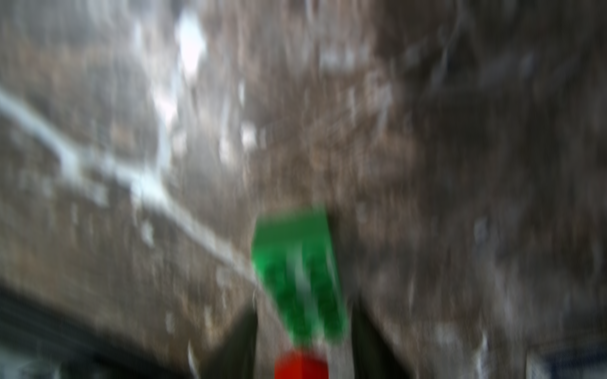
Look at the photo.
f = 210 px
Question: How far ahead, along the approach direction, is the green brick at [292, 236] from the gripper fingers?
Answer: 0.5 cm

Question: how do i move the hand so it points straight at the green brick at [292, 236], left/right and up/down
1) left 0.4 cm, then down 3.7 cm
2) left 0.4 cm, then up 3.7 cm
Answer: 2) left 0.4 cm, then up 3.7 cm

